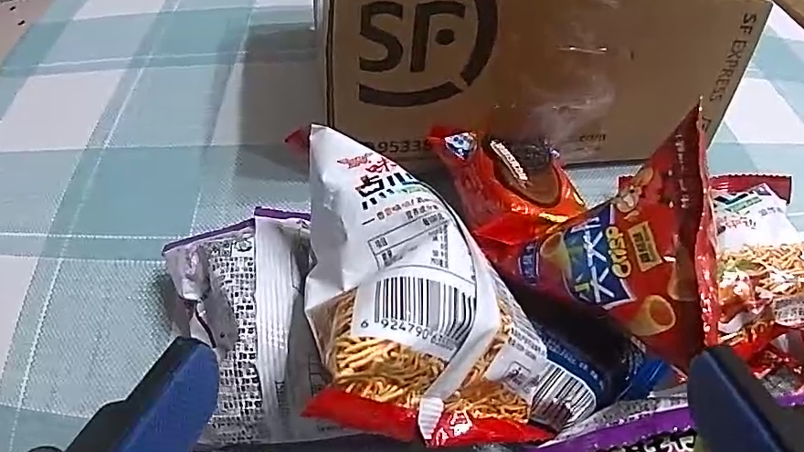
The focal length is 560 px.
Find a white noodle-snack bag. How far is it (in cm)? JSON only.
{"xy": [429, 349], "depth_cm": 12.6}
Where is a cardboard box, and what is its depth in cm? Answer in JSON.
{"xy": [515, 6], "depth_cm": 20.9}
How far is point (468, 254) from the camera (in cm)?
14.8
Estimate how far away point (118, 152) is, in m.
0.258
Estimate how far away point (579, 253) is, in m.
0.172
